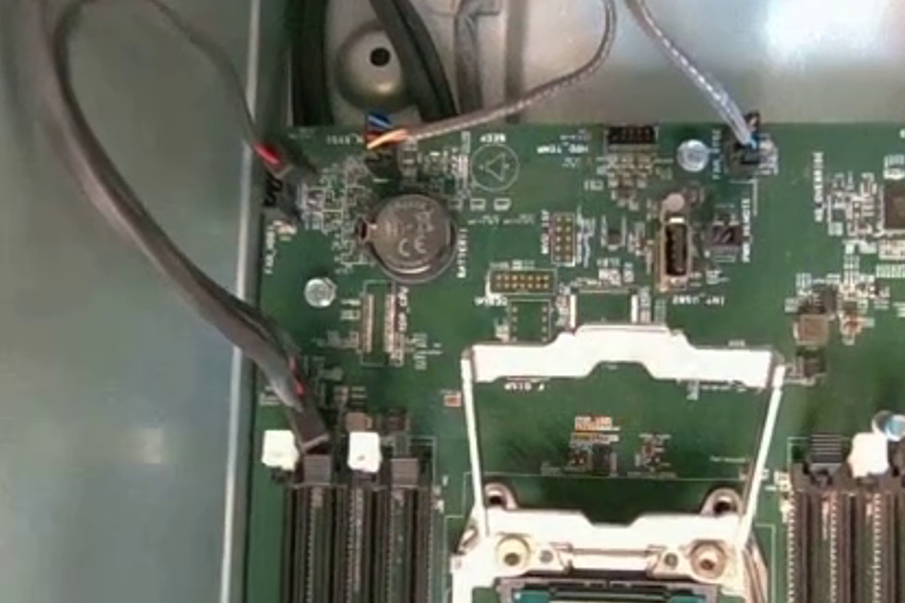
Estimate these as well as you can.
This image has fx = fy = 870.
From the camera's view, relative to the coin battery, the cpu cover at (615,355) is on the right.
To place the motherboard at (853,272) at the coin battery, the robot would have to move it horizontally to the left in the image.
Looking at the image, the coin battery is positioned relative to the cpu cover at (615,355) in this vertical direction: up.
